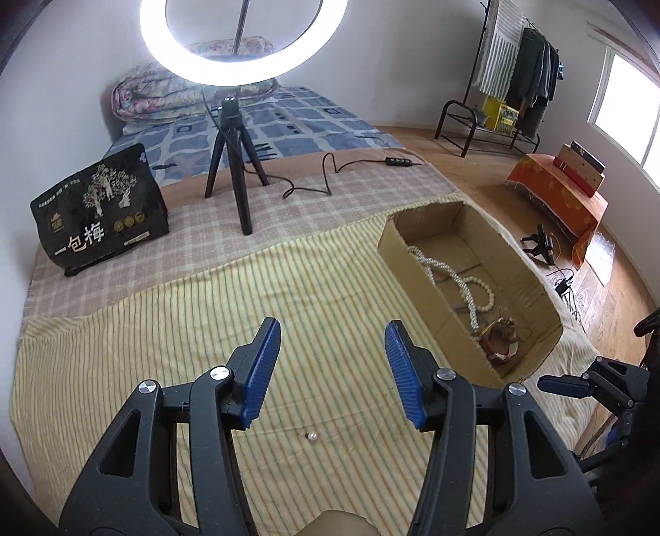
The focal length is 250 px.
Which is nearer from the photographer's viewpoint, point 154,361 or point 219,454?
point 219,454

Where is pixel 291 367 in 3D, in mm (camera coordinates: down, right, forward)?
(107, -41, 238)

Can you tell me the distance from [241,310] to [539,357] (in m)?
0.358

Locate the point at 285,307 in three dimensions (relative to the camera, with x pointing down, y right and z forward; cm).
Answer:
(5.4, -5.2, 28.2)

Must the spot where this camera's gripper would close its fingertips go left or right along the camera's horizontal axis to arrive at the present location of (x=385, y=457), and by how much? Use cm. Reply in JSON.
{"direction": "right", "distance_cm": 5.1}

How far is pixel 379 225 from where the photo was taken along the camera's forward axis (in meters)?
0.401

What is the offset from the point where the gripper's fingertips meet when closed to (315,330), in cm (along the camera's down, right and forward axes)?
(4.1, -1.7, 13.9)

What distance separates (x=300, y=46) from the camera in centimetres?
23.7

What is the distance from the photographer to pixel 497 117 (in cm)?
150.7

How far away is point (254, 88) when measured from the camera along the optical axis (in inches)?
33.12

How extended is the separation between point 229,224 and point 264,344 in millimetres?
319

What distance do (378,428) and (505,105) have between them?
2351 mm

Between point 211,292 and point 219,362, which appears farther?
point 211,292

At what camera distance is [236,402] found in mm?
66

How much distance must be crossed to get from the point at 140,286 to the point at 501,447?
0.382 m

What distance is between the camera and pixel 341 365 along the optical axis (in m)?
0.245

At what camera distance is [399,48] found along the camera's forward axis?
4.197 feet

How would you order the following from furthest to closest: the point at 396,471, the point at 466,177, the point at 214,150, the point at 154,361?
the point at 466,177, the point at 214,150, the point at 154,361, the point at 396,471

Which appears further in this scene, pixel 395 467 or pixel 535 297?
pixel 535 297

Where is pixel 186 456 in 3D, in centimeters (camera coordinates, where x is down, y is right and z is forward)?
(18.5, -13.7, 15.6)

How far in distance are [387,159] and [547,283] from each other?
0.453 meters

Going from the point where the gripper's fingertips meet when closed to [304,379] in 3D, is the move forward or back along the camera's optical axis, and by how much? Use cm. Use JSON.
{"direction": "forward", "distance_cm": 10.1}

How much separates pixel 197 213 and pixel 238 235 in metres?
0.096

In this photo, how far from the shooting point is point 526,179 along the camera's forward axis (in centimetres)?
122.2

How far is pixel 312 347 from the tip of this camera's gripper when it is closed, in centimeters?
13.7

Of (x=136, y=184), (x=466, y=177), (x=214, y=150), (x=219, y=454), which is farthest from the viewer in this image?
(x=466, y=177)

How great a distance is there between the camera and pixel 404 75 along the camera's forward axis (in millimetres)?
1463
